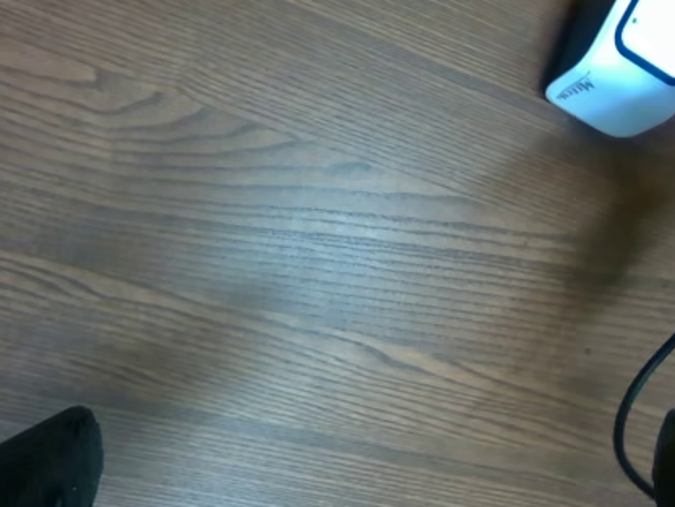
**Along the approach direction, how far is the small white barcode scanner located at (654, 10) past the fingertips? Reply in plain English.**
The small white barcode scanner located at (654, 10) lies ahead of the gripper tips, along the gripper axis, by 33.1 cm.

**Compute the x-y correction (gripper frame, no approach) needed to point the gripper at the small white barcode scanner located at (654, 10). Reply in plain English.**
The sideways and vertical offset from the gripper's axis to the small white barcode scanner located at (654, 10) is 19.7 cm right and 6.4 cm up.

